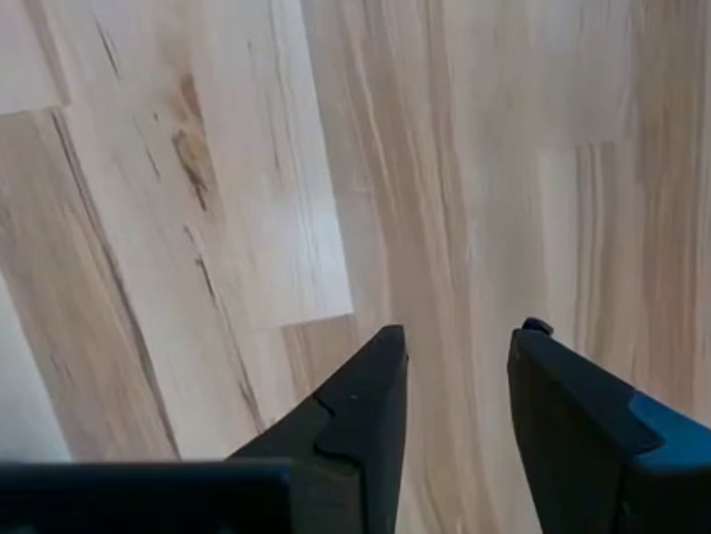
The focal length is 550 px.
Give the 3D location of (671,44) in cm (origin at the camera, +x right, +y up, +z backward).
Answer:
(13.3, 9.3, -21.5)

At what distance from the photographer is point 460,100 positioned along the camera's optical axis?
21.7 centimetres

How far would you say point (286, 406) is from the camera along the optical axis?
0.252 meters

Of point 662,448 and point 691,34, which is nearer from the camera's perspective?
point 662,448

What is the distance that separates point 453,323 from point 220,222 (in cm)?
11.0

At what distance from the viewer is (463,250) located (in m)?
0.236

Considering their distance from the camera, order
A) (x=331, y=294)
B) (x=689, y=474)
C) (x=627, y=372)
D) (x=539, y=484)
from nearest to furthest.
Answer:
(x=689, y=474) < (x=539, y=484) < (x=331, y=294) < (x=627, y=372)

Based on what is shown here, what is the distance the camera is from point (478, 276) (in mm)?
240

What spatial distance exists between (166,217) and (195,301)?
3.7 centimetres

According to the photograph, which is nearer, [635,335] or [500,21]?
[500,21]

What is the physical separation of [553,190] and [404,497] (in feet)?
0.543

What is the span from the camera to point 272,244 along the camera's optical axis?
0.753 feet

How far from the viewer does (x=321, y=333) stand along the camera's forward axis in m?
0.243

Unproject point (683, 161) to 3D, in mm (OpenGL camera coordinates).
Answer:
(147, 47, -231)

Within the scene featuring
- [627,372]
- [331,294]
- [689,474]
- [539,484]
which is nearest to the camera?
[689,474]

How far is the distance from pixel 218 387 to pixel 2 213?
0.108 m

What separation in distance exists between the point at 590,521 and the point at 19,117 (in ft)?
0.738

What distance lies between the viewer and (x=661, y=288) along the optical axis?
9.80 inches

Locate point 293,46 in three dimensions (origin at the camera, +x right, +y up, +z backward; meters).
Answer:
(-0.023, 0.083, -0.207)

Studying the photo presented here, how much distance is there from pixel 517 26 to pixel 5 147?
0.654 ft

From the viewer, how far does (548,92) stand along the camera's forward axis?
8.58 inches

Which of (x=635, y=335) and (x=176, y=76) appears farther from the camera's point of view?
(x=635, y=335)

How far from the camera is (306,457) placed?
0.059m
